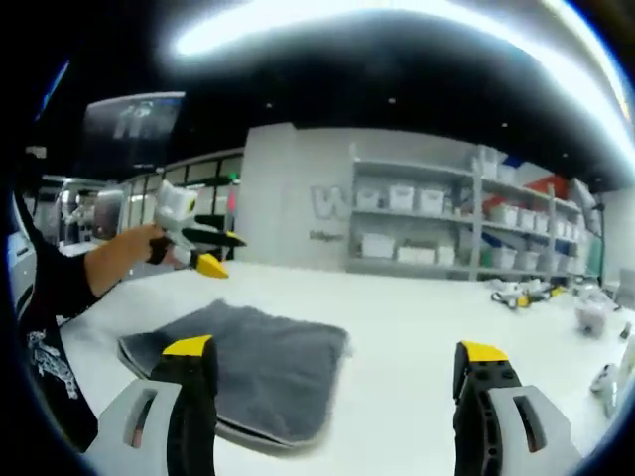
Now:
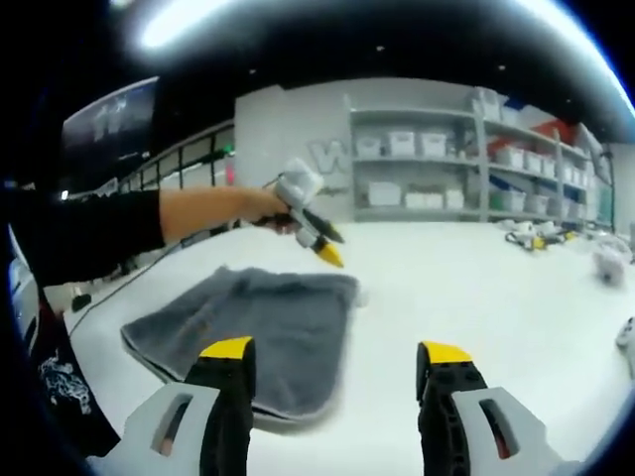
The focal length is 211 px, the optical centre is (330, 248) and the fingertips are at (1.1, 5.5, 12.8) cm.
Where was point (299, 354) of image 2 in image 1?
[291, 392]
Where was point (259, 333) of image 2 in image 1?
[253, 369]
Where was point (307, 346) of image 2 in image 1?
[298, 386]
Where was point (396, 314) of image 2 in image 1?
[380, 366]
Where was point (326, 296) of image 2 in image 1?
[318, 342]
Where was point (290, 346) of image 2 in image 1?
[283, 384]
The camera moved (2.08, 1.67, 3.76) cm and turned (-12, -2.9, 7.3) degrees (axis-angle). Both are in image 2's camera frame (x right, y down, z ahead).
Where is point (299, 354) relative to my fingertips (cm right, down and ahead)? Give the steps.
Match in image 1: (291, 392)
Lens distortion: large, but it has little effect on this depth
Corrected for the turn = (291, 392) rotated by (12, 2.9, -7.3) degrees = (319, 337)
Disparity in x = 319 - 299 = 20 px
Pixels from centre = 319 - 330 = -11 px
Depth = (focal length * move right - pixels from centre * move ahead) / disparity = (211 * 2.08 - (-11) * 3.76) / 20 = (438.88 - (-41.36)) / 20 = 480.24 / 20 = 24.0 cm
Right of the camera ≈ -4.0 cm
Down from the camera ≈ 13.4 cm
From the fingertips = (right, down, depth) - fingertips = (-4.0, 13.4, 24.0) - (1.1, 5.5, 12.8) = (-5.1, 7.9, 11.2) cm
Between the fingers? no
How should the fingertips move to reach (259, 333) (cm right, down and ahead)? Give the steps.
Match in image 1: (253, 369)
Lens distortion: too large to triangulate
Depth ≈ 27.6 cm
Right of the camera ≈ -10.4 cm
Down from the camera ≈ 12.4 cm
From the fingertips = (right, down, depth) - fingertips = (-10.4, 12.4, 27.6) - (1.1, 5.5, 12.8) = (-11.5, 6.9, 14.8) cm
Between the fingers? no
